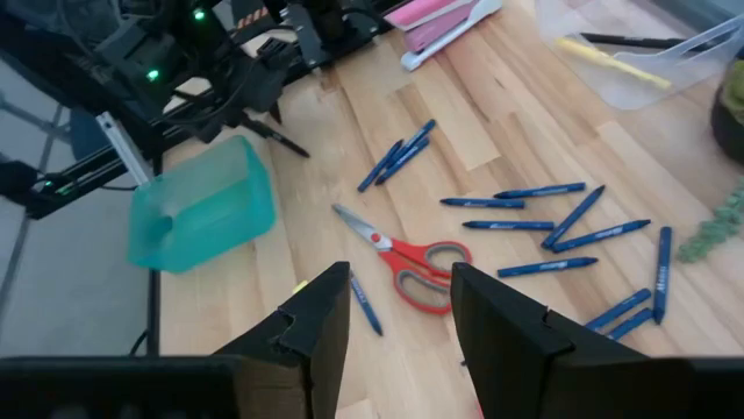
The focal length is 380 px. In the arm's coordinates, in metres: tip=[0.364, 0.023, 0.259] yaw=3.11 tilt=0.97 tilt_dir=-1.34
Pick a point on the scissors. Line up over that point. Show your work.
Scissors: at (399, 254)
Where the gripper would land: (490, 390)
Error right in the picture ≈ -0.072 m
Error up in the picture ≈ 0.135 m
Picture right, in the arm's axes = (cos(yaw), sin(yaw)) = (cos(3.11), sin(3.11)) = (-1.000, 0.032)
Picture up, in the arm's axes = (-sin(yaw), cos(yaw)) = (-0.032, -1.000)
Move = error right · picture right + error up · picture up = -0.072 · (-1.000, 0.032) + 0.135 · (-0.032, -1.000) = (0.068, -0.137) m
New position = tip + move = (0.364, 0.023) + (0.068, -0.137) = (0.432, -0.114) m
Distance to move = √(0.068² + (-0.137)²) = 0.153 m
Lined up before moving (within 0.02 m)? 0.153 ≥ 0.02, so no
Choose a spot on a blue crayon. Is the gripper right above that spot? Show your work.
Blue crayon: at (593, 197)
Where the gripper would land: (490, 390)
Error right in the picture ≈ 0.125 m
Error up in the picture ≈ 0.165 m
Picture right, in the arm's axes = (cos(yaw), sin(yaw)) = (cos(3.11), sin(3.11)) = (-1.000, 0.032)
Picture up, in the arm's axes = (-sin(yaw), cos(yaw)) = (-0.032, -1.000)
Move = error right · picture right + error up · picture up = 0.125 · (-1.000, 0.032) + 0.165 · (-0.032, -1.000) = (-0.130, -0.161) m
New position = tip + move = (0.364, 0.023) + (-0.130, -0.161) = (0.234, -0.138) m
Distance to move = √((-0.130)² + (-0.161)²) = 0.207 m
Lined up (within 0.02 m)? 0.207 ≥ 0.02, so no
